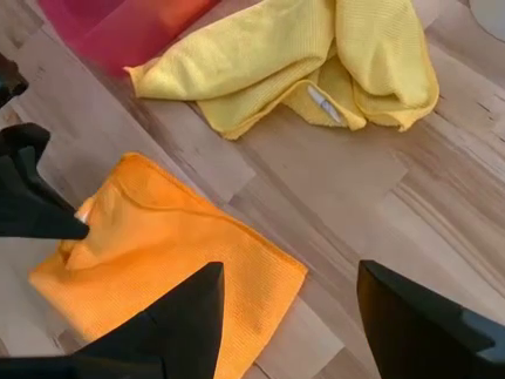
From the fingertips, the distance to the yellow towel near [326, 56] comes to 0.228 m.
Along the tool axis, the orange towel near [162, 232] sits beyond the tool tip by 0.194 m.
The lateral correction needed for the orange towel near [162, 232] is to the left.
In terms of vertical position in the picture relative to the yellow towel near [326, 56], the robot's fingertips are further down.
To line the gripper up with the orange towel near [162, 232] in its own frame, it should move 0.091 m to the left and 0.071 m down.
